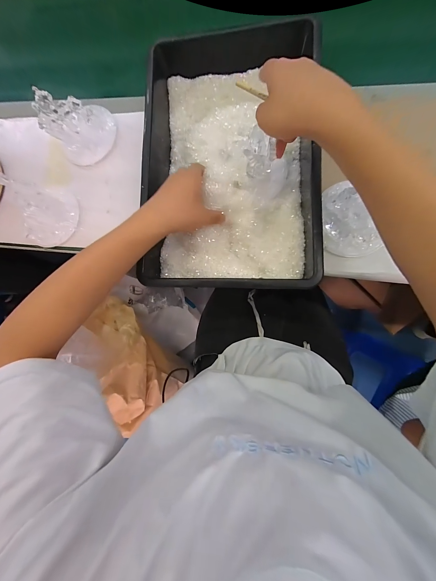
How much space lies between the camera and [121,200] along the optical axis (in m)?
0.479

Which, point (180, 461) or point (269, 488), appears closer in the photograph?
point (269, 488)

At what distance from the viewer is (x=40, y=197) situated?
423 mm

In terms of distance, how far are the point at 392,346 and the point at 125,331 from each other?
2.905 feet

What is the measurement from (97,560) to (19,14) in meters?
1.344

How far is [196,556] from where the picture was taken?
15.3cm

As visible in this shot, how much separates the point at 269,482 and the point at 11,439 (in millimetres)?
228

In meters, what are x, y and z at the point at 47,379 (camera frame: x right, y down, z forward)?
(-0.186, 0.098, 0.249)

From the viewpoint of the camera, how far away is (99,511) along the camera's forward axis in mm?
176

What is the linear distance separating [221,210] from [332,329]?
0.421 metres

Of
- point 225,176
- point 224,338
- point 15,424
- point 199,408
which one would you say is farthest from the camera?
point 224,338

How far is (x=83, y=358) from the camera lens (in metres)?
0.582

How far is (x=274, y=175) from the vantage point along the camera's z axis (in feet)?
1.305

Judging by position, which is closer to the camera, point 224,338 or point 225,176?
point 225,176

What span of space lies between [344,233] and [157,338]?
0.783m

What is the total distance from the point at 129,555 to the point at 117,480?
53mm

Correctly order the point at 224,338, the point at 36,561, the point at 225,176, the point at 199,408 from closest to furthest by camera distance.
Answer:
the point at 36,561
the point at 199,408
the point at 225,176
the point at 224,338

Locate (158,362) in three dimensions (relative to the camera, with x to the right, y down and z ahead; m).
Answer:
(-0.200, 0.242, 0.768)

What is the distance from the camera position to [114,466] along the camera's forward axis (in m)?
0.213

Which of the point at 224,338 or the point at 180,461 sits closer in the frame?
the point at 180,461

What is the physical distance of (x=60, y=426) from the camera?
225 mm

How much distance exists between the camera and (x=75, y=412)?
241mm

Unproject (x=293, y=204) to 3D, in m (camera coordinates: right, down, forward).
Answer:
(0.129, -0.148, 0.391)
